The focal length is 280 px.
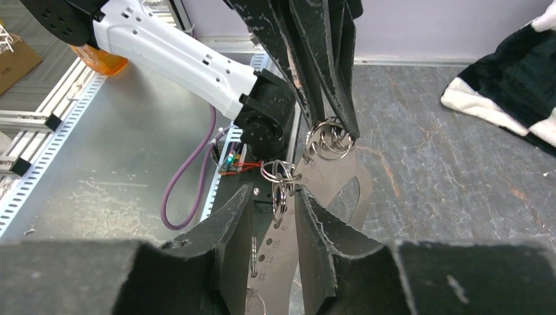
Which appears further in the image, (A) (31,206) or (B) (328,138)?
(A) (31,206)

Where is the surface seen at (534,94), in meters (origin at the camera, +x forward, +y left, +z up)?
(0.428, -0.392, 0.098)

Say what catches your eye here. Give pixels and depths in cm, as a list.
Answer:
- flat grey strip (328, 180): 17.1 cm

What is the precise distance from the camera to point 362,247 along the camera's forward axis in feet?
0.23

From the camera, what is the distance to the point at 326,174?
0.552 ft

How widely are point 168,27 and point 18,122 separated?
0.47 meters

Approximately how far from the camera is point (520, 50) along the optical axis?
17.73 inches

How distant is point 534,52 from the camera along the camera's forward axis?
1.425 ft

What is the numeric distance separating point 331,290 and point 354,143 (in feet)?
0.38

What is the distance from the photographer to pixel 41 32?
234.4cm

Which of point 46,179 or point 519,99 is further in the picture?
point 46,179

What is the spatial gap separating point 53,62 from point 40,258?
2.74 m

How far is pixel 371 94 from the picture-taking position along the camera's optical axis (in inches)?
21.21

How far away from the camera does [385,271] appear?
0.135ft

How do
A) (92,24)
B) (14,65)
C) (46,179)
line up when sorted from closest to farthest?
(92,24)
(46,179)
(14,65)

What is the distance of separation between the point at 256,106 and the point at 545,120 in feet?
1.42

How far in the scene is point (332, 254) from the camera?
66 mm

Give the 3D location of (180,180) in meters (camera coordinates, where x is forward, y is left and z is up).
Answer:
(0.485, 0.164, -0.038)
